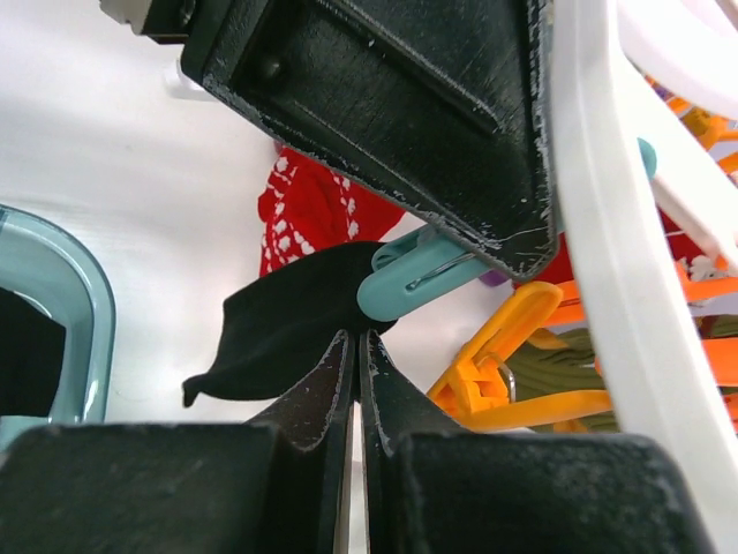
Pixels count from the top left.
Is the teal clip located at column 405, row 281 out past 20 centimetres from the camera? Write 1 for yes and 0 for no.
0

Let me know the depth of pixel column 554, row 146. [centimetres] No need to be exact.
10

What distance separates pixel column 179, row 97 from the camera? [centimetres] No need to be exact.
46

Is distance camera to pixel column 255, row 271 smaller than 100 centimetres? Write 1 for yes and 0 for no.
1

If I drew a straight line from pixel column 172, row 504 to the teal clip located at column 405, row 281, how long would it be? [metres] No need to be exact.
0.09

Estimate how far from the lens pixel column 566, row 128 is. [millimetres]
92

